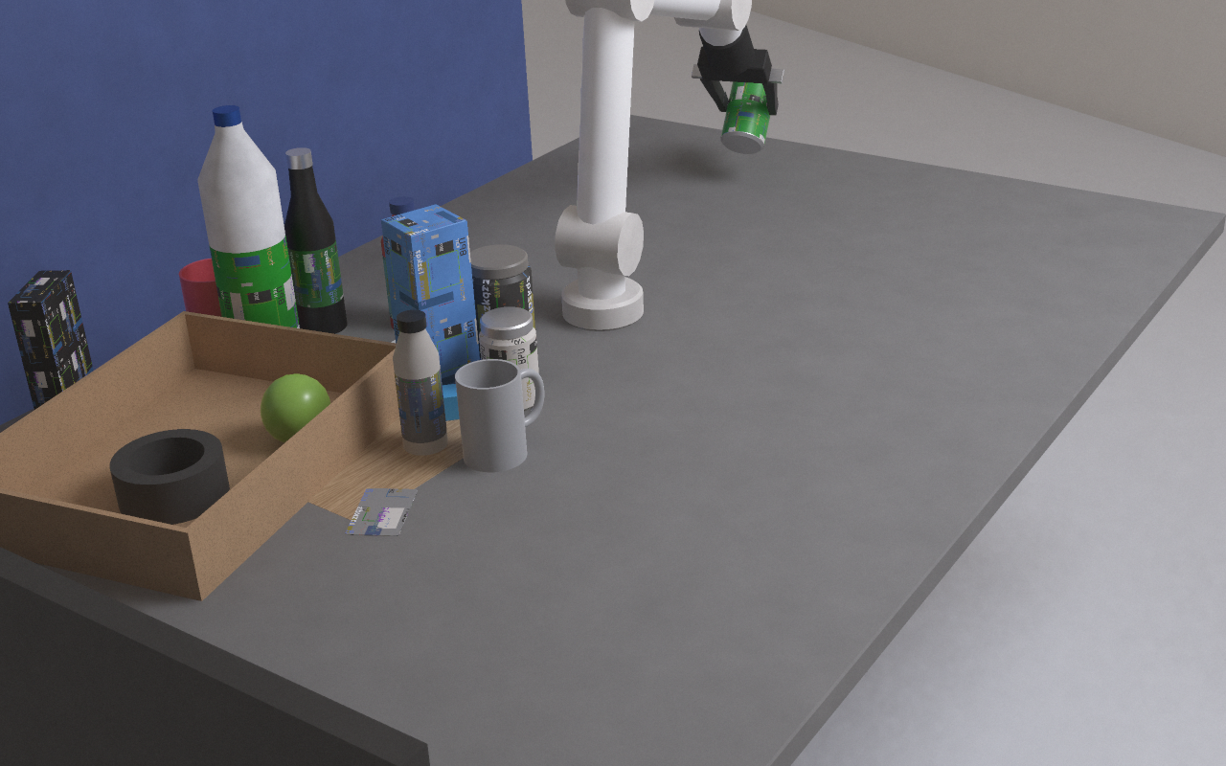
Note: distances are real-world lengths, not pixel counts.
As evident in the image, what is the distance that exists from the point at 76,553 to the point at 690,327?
777 millimetres

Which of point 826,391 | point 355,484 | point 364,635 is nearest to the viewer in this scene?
point 364,635

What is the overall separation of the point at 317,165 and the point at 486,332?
0.826m

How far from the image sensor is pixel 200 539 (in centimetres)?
137.7

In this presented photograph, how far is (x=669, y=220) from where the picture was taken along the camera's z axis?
7.162 feet

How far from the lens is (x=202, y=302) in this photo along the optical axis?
1.822 metres

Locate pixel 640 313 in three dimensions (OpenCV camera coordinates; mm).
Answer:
(34, -86, 1884)

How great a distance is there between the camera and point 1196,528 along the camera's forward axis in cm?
278.3

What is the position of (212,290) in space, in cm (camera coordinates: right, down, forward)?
(-48.1, -11.1, 181.6)

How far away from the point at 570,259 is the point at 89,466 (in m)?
0.608

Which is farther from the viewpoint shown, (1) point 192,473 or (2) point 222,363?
(2) point 222,363

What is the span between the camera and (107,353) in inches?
82.60

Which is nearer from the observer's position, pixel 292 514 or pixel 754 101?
pixel 292 514

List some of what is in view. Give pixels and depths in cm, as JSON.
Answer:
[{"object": "bottle", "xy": [245, 227], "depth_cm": 171.8}, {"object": "can", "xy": [746, 119], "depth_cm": 223.3}]

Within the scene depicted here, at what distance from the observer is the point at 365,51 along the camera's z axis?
2383mm

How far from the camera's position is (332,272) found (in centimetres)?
185.9

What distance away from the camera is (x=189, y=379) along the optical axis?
70.41 inches

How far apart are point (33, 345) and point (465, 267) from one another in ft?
1.543
